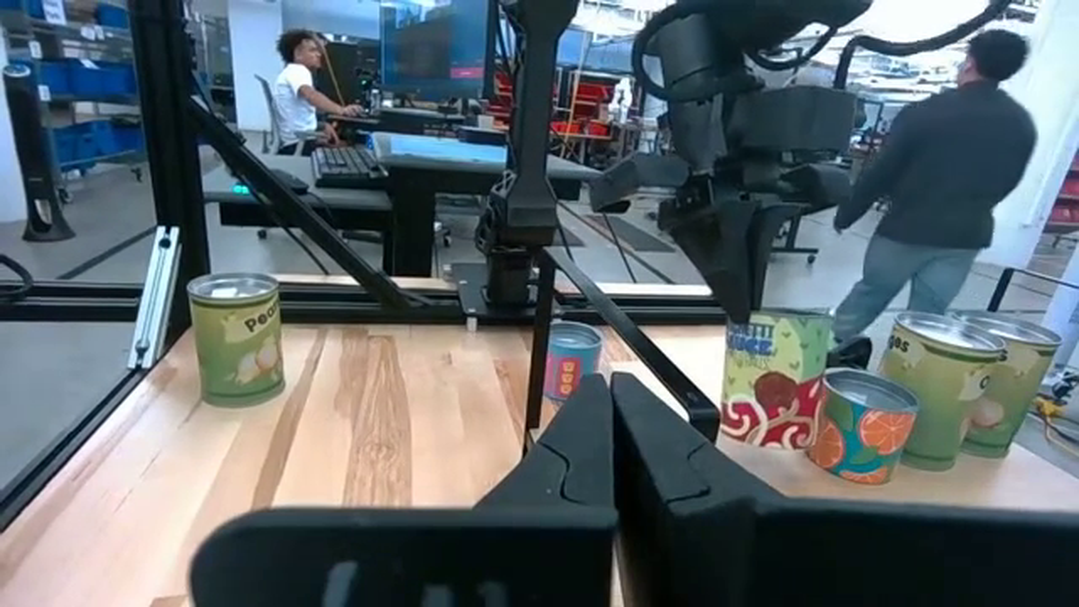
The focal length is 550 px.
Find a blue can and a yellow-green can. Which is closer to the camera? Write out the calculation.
Blue can: pixel (575, 346), depth ≈ 51.7 cm
Yellow-green can: pixel (233, 300), depth ≈ 42.9 cm
Compare the depths: 42.9 < 51.7
Closer to the camera: yellow-green can
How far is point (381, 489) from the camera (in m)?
0.387
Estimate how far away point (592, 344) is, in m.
0.529
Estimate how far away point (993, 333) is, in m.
0.409
